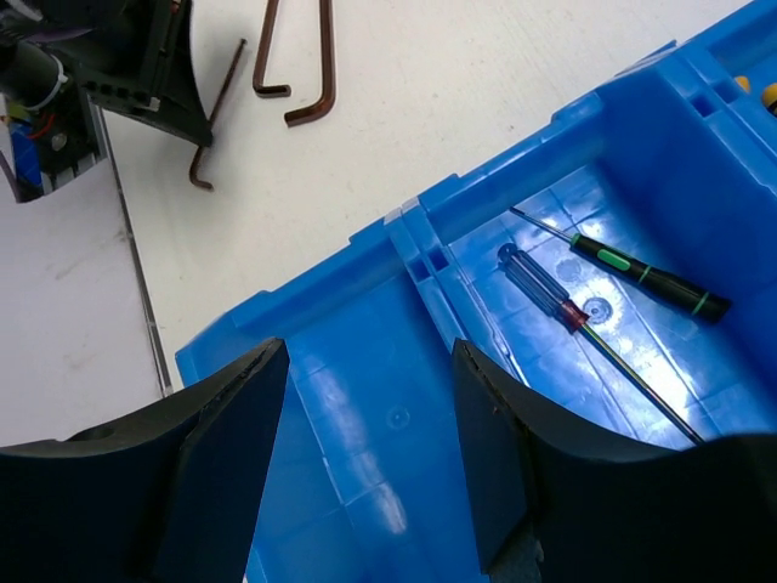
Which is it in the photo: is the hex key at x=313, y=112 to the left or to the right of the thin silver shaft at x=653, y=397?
left

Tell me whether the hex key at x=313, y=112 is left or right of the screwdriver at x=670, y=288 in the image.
left

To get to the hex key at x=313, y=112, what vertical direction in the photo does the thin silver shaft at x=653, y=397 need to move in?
up

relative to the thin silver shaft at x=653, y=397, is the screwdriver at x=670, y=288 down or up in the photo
up

